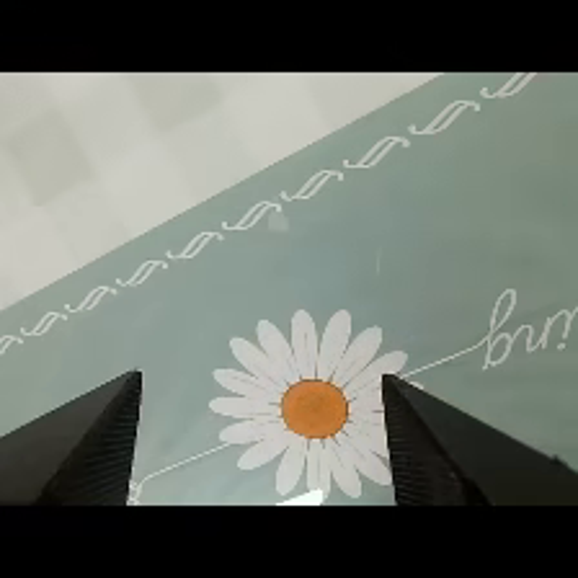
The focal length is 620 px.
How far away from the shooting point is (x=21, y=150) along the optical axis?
32.7 cm

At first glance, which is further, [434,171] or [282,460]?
[282,460]

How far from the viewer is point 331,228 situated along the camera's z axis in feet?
1.036

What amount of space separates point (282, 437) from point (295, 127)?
0.569 feet

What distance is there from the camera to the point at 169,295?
1.119ft

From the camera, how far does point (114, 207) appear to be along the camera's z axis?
33.0cm

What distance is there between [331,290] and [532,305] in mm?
102

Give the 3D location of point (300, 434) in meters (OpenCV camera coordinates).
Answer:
(0.018, 0.078, 0.357)

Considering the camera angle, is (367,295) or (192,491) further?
(192,491)

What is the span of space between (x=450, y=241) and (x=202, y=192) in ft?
0.420

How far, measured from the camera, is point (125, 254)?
337mm

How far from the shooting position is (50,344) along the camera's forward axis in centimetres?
36.2

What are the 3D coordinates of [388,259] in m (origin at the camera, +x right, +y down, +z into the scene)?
(0.061, -0.020, 0.317)

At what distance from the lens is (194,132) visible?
31.1cm

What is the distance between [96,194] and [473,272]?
0.200m

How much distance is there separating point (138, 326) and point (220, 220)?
7.9cm

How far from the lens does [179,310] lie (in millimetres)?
343

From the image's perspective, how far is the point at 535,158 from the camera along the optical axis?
291mm

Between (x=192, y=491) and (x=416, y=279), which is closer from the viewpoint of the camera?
(x=416, y=279)

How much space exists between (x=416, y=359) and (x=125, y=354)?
6.45 inches

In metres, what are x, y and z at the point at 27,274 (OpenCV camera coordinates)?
(-0.137, -0.014, 0.350)
